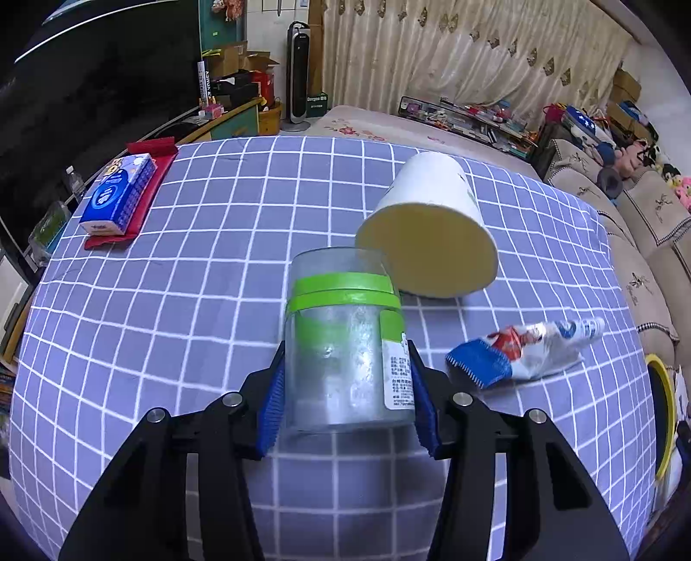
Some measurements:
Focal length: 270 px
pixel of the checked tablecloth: (172, 302)
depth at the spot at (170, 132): 103 centimeters
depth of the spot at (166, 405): 10 centimeters
